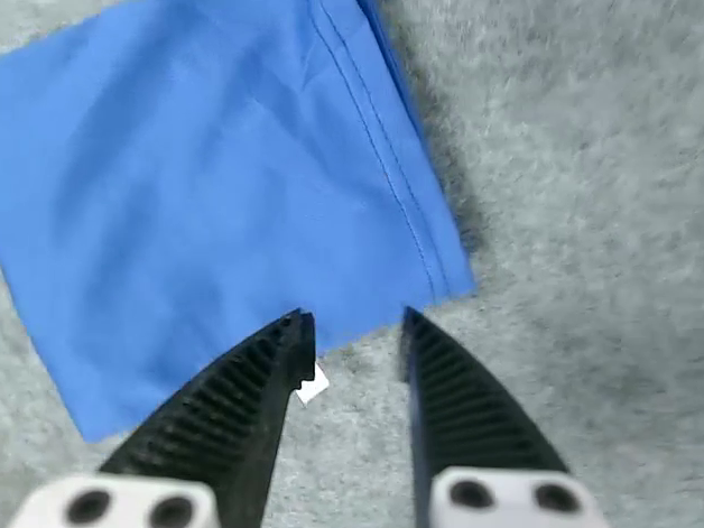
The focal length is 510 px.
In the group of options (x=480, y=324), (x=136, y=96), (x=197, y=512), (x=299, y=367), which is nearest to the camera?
(x=197, y=512)

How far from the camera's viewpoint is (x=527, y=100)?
7.81 inches

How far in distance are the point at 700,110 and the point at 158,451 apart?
221 millimetres

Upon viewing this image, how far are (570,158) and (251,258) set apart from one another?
0.437ft

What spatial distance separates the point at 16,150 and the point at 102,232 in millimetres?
45

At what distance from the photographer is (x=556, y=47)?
0.632 ft

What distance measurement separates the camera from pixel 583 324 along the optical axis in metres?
0.225

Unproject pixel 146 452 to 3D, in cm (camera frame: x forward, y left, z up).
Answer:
(8.5, 3.4, -3.2)

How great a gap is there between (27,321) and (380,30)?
0.182m

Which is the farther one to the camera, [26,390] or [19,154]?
[26,390]

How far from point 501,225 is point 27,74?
7.70 inches

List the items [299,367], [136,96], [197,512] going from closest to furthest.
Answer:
[197,512] < [299,367] < [136,96]

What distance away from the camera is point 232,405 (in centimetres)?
9.9

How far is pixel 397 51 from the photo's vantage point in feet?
0.640

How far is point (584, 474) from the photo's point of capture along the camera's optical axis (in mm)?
247

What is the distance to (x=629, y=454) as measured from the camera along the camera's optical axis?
0.799 feet

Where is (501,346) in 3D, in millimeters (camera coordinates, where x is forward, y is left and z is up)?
(228, -67, -37)

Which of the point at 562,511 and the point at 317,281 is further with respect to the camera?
the point at 317,281

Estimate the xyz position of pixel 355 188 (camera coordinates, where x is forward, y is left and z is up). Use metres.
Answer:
(0.188, -0.001, 0.028)

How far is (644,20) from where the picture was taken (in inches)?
7.44

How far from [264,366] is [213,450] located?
27mm

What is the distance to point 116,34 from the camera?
0.184 metres
